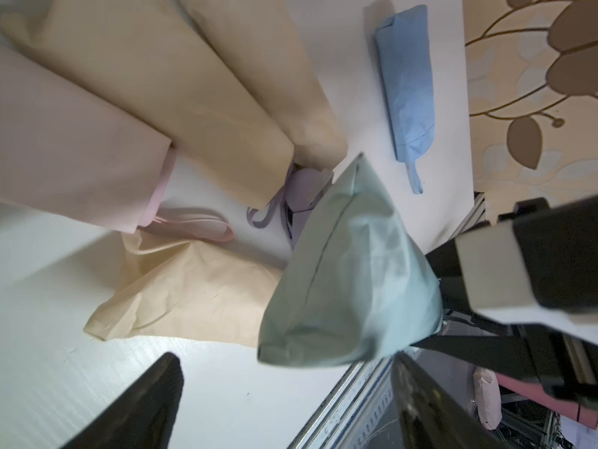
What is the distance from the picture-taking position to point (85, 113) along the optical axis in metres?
0.119

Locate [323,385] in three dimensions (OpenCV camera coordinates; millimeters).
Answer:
(29, 191, 319)

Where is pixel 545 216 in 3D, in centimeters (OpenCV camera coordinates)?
(9.3, -0.3, 9.9)

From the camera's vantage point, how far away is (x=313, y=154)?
224 millimetres

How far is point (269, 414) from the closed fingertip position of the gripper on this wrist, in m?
0.222

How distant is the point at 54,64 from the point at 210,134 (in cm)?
8.2

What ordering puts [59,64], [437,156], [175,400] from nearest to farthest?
[175,400] < [59,64] < [437,156]

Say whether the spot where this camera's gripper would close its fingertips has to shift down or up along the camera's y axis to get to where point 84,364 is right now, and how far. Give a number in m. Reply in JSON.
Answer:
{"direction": "down", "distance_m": 0.037}

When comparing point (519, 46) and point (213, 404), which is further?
point (519, 46)

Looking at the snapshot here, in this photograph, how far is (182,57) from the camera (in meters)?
0.146

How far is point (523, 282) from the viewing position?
0.100 metres

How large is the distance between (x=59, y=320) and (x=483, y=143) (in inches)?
30.82

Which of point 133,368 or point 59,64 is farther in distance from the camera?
point 133,368

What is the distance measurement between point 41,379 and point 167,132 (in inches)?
6.39

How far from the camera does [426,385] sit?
3.04 inches

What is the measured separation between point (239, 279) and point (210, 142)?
9.2 cm

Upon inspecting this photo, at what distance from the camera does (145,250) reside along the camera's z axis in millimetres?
154

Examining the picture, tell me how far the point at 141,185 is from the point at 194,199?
2.28 inches

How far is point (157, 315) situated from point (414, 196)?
40.5 cm

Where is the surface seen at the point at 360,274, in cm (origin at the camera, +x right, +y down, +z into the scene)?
(2.1, 1.6, 8.6)

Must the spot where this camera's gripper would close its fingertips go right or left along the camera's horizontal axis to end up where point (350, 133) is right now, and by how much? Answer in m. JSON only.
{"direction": "right", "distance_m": 0.066}

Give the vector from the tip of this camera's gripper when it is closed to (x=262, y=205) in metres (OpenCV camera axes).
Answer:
(-0.025, -0.065, 0.104)

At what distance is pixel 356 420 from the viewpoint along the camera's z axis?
364mm

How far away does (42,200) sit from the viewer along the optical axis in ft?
0.384

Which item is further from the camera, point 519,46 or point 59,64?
point 519,46

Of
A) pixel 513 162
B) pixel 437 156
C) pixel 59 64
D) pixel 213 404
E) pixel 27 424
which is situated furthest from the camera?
pixel 513 162

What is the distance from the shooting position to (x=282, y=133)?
20.7 cm
